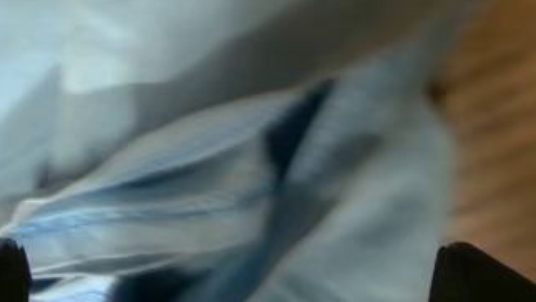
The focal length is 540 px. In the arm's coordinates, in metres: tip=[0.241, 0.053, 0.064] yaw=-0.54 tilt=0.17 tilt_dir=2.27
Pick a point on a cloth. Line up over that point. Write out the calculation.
Cloth: at (143, 108)
Going straight down, the gripper lands at: (258, 143)
Gap right in the picture: about -0.037 m
Gap up in the picture: about -0.001 m
Picture right, in the arm's axes = (cos(yaw), sin(yaw)) = (cos(-0.54), sin(-0.54)) = (0.858, -0.514)
Picture up, in the arm's axes = (-sin(yaw), cos(yaw)) = (0.514, 0.858)
Move = gap right * picture right + gap up * picture up = -0.037 * (0.858, -0.514) + (-0.001) * (0.514, 0.858) = (-0.032, 0.018) m
New position = tip + move = (0.241, 0.053) + (-0.032, 0.018) = (0.209, 0.071) m
Distance to move = sqrt((-0.032)^2 + 0.018^2) = 0.037 m
Lined up already (within 0.02 m)? 0.037 >= 0.02, so no
